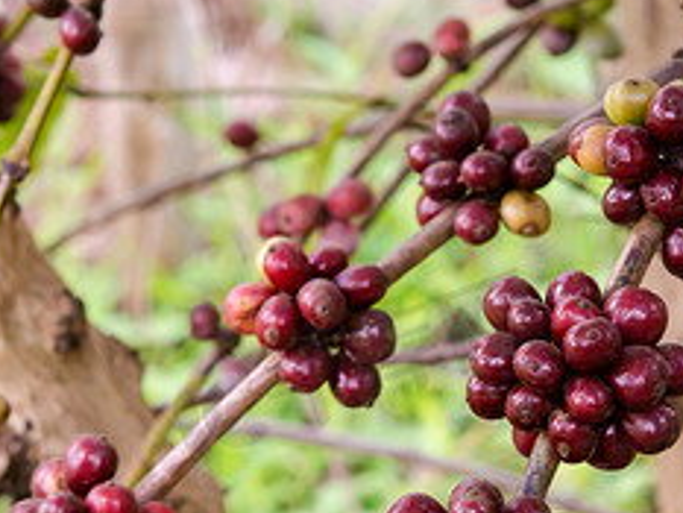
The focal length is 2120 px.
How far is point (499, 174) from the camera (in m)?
0.550
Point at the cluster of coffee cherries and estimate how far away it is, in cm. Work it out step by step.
Pixel: (578, 370)
Opposite edges: (482, 338), (681, 394)
Size in the image = sqrt((681 - 482)^2 + (394 - 338)^2) = 207 px
Real size: about 4.6 cm
Distance from the camera = focal length * real size / size in the image = 2120 * 4.6 / 207 = 47.1 cm
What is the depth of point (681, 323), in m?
0.903
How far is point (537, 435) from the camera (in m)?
0.480
